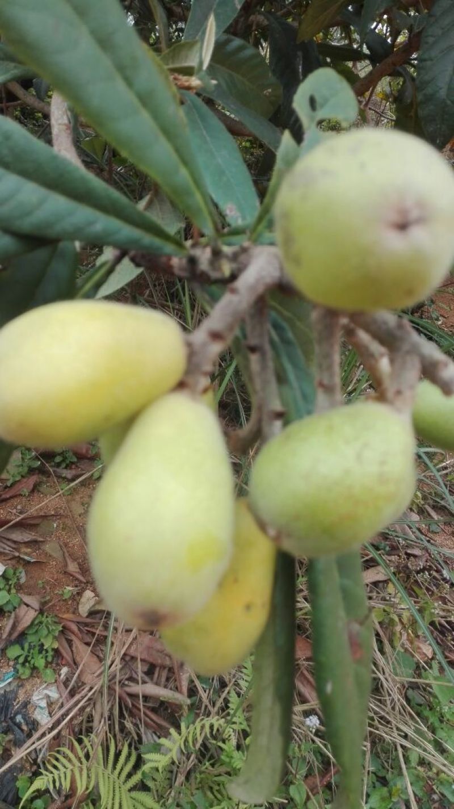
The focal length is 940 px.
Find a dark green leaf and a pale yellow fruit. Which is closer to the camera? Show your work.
Dark green leaf: at (357, 626), depth ≈ 26.0 cm
Pale yellow fruit: at (163, 515), depth ≈ 18.8 cm
Compare the depths: 18.8 < 26.0
Closer: pale yellow fruit
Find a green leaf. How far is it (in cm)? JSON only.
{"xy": [271, 695], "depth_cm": 25.0}
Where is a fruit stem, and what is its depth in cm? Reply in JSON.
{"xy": [230, 315], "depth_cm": 21.3}
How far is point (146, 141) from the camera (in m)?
0.239
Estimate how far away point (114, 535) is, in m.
0.190
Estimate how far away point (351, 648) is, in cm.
25.7
